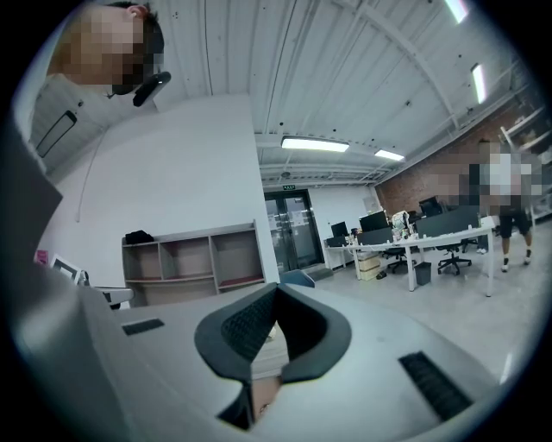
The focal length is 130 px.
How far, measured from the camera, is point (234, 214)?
81.8 cm

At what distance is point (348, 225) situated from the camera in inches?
157.31

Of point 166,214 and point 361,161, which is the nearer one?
point 166,214

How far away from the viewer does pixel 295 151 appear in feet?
8.08

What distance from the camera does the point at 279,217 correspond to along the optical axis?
3769mm

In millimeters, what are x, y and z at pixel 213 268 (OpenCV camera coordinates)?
(-324, 257, 598)

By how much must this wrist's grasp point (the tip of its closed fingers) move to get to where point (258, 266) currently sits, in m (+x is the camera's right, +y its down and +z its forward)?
(-0.111, 0.255, 0.677)

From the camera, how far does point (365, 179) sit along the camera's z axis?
412.4 cm

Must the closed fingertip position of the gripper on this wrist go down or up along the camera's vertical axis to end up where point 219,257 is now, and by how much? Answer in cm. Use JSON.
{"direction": "down", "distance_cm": 19.3}

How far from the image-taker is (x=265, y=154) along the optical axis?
7.761 ft

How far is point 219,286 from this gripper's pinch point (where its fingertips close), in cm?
65.2

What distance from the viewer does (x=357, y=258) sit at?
2.48m

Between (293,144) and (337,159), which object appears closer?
(293,144)

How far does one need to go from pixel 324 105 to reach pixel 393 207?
436.9 centimetres

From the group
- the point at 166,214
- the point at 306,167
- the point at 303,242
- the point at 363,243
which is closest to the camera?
the point at 166,214

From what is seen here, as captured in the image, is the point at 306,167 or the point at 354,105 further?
the point at 306,167

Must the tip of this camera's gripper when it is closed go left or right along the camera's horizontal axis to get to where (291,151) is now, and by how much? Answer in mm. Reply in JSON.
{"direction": "right", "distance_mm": 283}

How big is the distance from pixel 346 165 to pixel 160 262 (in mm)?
3890

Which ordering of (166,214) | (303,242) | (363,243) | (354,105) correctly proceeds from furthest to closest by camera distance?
(303,242)
(363,243)
(354,105)
(166,214)

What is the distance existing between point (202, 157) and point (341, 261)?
13.809 ft

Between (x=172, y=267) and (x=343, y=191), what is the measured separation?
4895 mm

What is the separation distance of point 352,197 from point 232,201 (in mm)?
4638

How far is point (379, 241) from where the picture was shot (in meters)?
1.86

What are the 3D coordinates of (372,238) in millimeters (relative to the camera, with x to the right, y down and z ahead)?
(1706, 381, 2012)

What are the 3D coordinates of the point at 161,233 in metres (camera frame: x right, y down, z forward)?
(-0.760, 0.106, 0.687)

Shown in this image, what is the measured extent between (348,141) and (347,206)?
2.40 meters

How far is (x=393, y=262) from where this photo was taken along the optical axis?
90.85 inches
